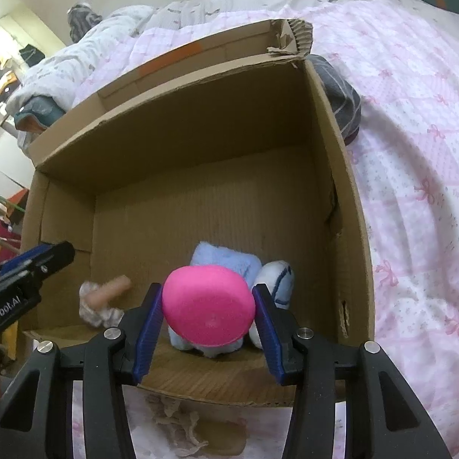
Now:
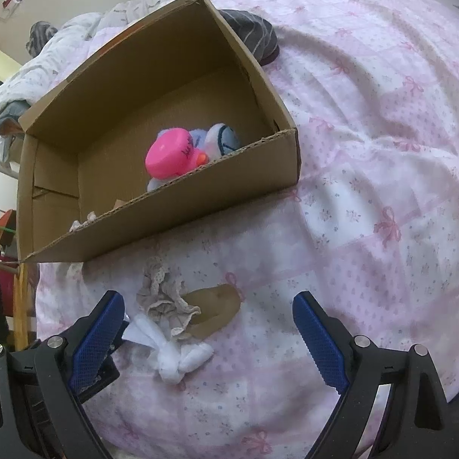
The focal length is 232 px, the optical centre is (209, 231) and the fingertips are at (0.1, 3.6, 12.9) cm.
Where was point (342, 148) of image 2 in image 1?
[395, 311]
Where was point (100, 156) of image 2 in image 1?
[120, 214]
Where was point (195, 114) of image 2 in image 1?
[245, 206]
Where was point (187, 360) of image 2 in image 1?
out of view
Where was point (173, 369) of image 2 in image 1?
out of view
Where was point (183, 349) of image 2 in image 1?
out of view
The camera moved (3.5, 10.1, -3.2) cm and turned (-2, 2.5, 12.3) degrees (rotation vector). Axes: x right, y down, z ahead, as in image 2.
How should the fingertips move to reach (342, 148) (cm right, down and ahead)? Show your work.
Same point in image 1: (395, 311)
Lens distortion: too large to triangulate
Depth ≈ 17.5 cm
Right of the camera ≈ 12.0 cm
Down from the camera ≈ -7.5 cm
Offset = (right, down, depth) - fingertips = (12.0, -7.5, 17.5) - (0.1, 3.6, 12.9) = (11.9, -11.1, 4.6) cm
Is that point where the fingertips would close? no
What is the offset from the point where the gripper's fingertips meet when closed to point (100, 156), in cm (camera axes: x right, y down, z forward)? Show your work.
Same point in image 1: (120, 214)
Lens distortion: too large to triangulate
Depth ≈ 29.4 cm
Right of the camera ≈ -15.7 cm
Down from the camera ≈ -10.8 cm
Offset = (right, down, depth) - fingertips = (-15.7, -10.8, 29.4) - (0.1, 3.6, 12.9) = (-15.8, -14.4, 16.5) cm
Is that point where the fingertips would close? no
